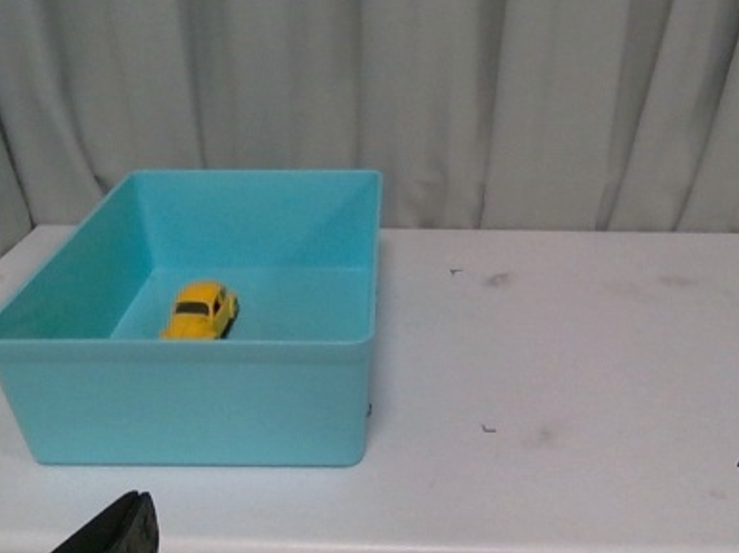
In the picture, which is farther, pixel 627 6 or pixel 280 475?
pixel 627 6

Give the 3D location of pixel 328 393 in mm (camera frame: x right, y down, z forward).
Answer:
(-25, 71, 459)

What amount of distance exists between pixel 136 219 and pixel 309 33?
0.758 feet

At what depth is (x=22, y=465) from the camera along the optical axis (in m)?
0.493

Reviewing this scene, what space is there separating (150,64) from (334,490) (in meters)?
0.441

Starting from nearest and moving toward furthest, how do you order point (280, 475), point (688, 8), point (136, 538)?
point (136, 538)
point (280, 475)
point (688, 8)

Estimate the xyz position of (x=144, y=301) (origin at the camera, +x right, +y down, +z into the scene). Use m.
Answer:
(-0.205, 0.023, 0.700)

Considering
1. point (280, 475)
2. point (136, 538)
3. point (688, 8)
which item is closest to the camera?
point (136, 538)

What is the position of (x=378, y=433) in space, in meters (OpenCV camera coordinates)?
(0.006, 0.108, 0.520)

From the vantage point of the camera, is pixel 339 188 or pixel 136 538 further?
pixel 339 188

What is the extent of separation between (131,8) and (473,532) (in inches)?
21.02

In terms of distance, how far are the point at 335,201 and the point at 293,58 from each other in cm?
13.4

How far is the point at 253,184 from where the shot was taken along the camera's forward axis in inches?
28.32

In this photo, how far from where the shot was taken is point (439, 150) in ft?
2.407

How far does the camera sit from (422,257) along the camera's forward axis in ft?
2.626

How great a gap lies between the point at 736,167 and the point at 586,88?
0.167 m

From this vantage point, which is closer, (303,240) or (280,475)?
(280,475)

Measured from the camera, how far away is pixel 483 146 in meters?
0.736

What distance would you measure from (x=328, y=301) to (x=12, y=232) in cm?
34.9

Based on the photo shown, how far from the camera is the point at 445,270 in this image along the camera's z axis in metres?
0.773

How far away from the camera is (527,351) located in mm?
627

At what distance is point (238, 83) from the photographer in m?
0.721

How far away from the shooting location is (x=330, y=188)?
717 millimetres
